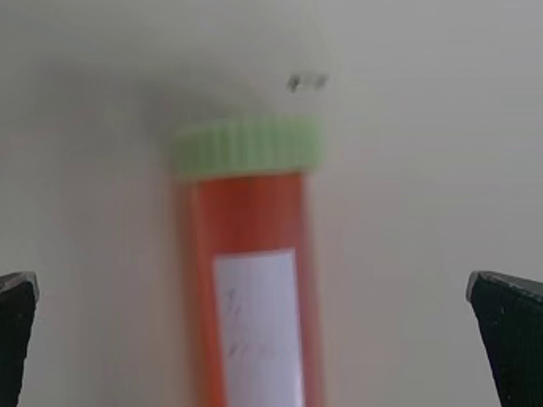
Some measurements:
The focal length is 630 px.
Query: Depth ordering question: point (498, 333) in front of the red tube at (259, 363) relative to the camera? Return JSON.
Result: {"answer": true}
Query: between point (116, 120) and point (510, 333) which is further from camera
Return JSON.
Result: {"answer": "point (116, 120)"}
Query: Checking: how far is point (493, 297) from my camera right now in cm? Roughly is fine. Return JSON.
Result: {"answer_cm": 10}
